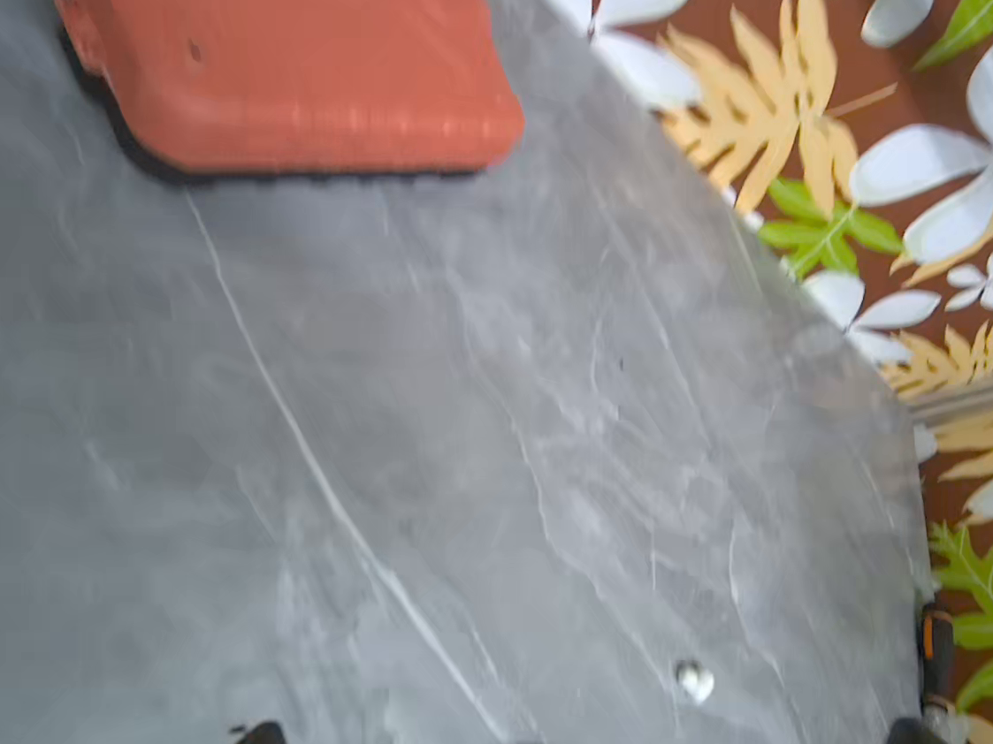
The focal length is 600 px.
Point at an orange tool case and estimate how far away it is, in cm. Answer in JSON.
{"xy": [278, 26], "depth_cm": 24.0}
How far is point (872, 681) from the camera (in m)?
0.600
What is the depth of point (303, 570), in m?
0.252
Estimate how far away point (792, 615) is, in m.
0.521
